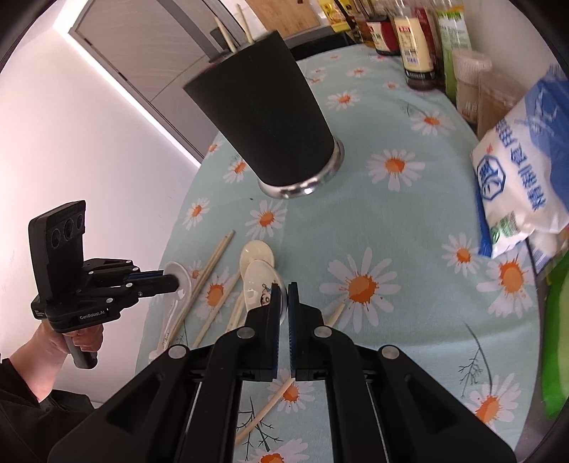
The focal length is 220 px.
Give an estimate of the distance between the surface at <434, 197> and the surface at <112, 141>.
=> 1.650 m.
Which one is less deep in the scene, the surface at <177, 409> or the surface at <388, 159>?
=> The surface at <177, 409>.
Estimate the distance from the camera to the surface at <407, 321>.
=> 0.133 m.
